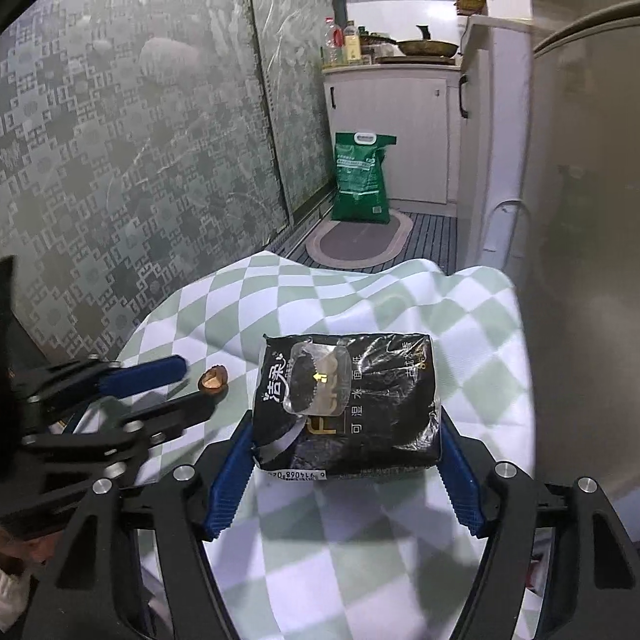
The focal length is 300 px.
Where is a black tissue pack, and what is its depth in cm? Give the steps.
Pixel: (340, 405)
Edge pixels: (253, 408), (439, 403)
Apparent size = √((439 − 253)² + (408 − 403)²) = 186 px
Physical size ≈ 6.6 cm
Distance from the camera = focal length × physical size / apparent size = 300 × 6.6 / 186 = 10.6 cm
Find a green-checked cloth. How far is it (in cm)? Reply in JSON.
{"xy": [368, 559], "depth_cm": 10.2}
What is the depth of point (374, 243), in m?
1.157
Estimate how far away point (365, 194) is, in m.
1.210
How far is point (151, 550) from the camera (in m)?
0.097
